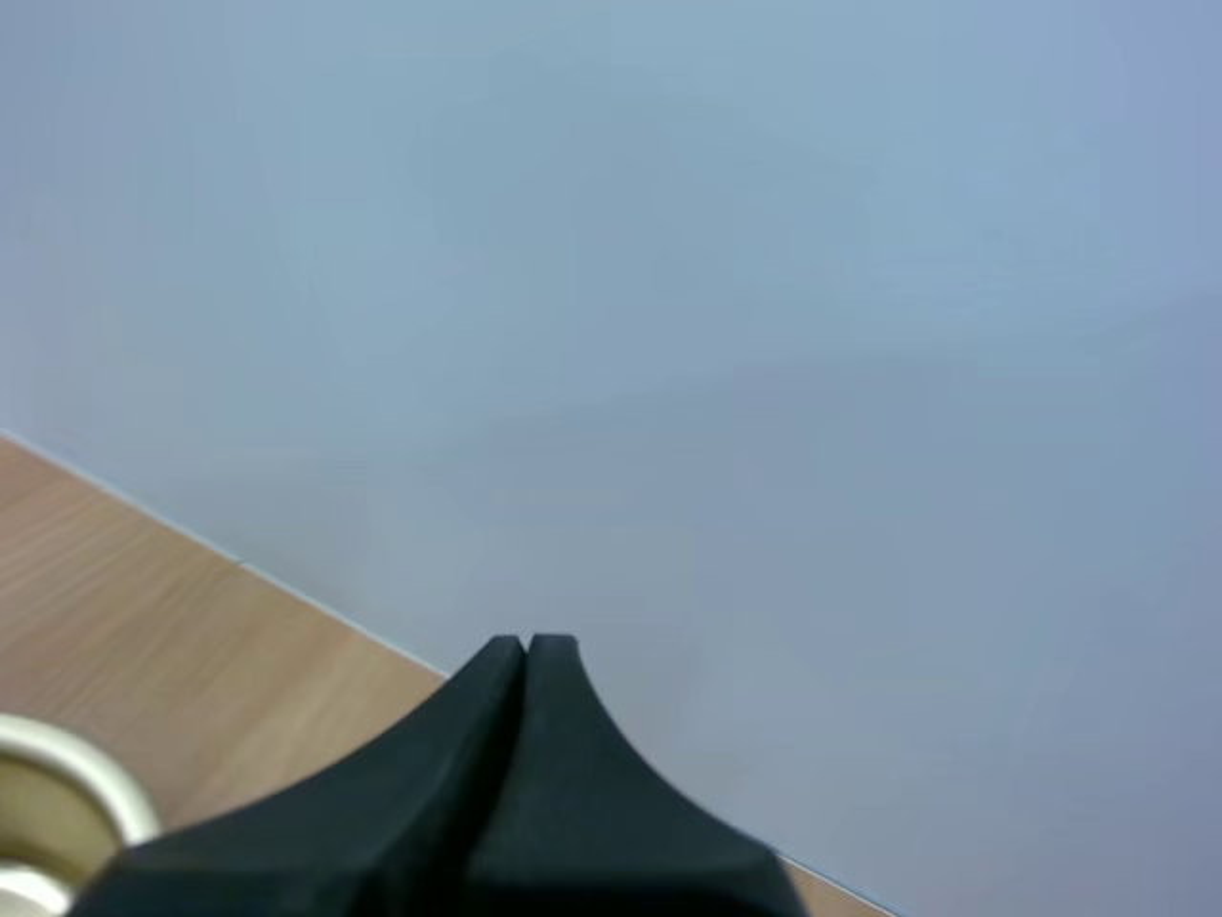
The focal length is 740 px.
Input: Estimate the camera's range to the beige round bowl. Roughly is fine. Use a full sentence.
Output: The beige round bowl has a depth from the camera of 24 cm.
